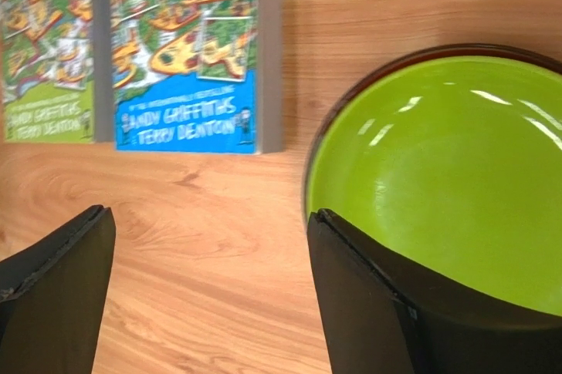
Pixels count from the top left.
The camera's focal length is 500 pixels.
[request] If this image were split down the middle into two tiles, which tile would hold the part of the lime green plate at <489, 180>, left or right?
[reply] Right.
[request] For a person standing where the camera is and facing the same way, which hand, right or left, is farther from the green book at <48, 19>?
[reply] Right.
